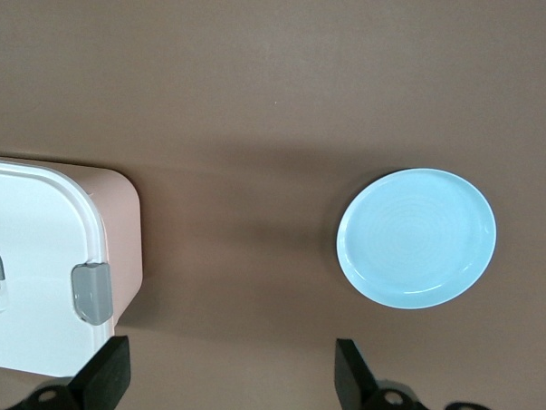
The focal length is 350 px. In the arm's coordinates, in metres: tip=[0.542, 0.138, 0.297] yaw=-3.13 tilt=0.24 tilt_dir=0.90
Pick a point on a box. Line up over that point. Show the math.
Box: pixel (29, 264)
Where the gripper would land: (283, 195)
Error right in the picture ≈ -0.243 m
Error up in the picture ≈ -0.039 m
Picture right, in the arm's axes = (cos(yaw), sin(yaw)) = (cos(-3.13), sin(-3.13)) = (-1.000, -0.012)
Picture up, in the arm's axes = (-sin(yaw), cos(yaw)) = (0.012, -1.000)
Move = error right * picture right + error up * picture up = -0.243 * (-1.000, -0.012) + (-0.039) * (0.012, -1.000) = (0.243, 0.042) m
Target = tip + move = (0.542, 0.138) + (0.243, 0.042) = (0.785, 0.180) m
Distance to move = sqrt(0.243^2 + 0.042^2) = 0.247 m
Already lined up (within 0.02 m)? 0.247 >= 0.02, so no
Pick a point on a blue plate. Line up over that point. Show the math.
Blue plate: pixel (416, 239)
Where the gripper would land: (283, 195)
Error right in the picture ≈ 0.168 m
Error up in the picture ≈ -0.051 m
Picture right, in the arm's axes = (cos(yaw), sin(yaw)) = (cos(-3.13), sin(-3.13)) = (-1.000, -0.012)
Picture up, in the arm's axes = (-sin(yaw), cos(yaw)) = (0.012, -1.000)
Move = error right * picture right + error up * picture up = 0.168 * (-1.000, -0.012) + (-0.051) * (0.012, -1.000) = (-0.169, 0.049) m
Target = tip + move = (0.542, 0.138) + (-0.169, 0.049) = (0.373, 0.187) m
Distance to move = sqrt((-0.169)^2 + 0.049^2) = 0.176 m
Already lined up (within 0.02 m)? 0.176 >= 0.02, so no
